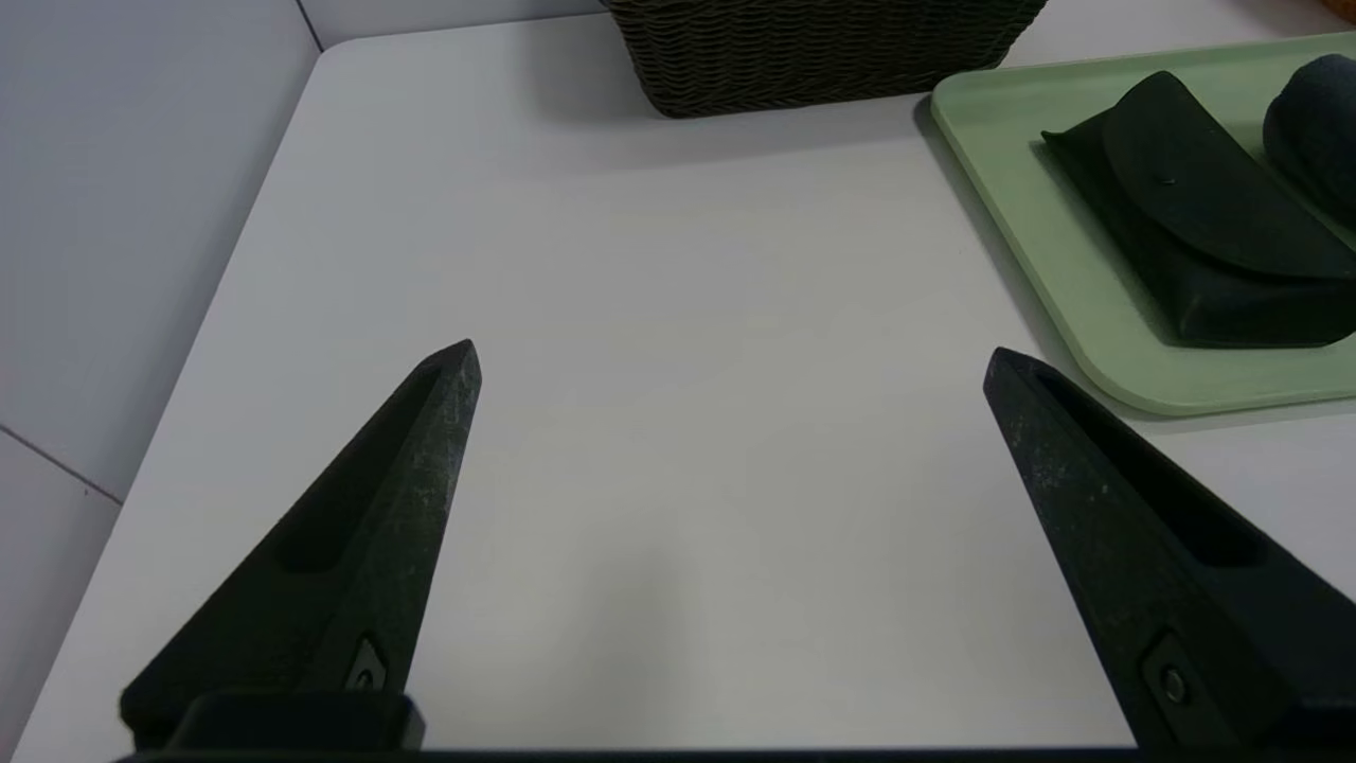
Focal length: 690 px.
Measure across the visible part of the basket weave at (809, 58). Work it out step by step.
Real span ≈ 23.7 cm
Edge pixels: (631, 58), (1002, 58)
Span in the image = 1002 − 631 = 371 px
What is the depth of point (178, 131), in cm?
37.0
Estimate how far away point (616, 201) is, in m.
0.396
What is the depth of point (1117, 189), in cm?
34.9
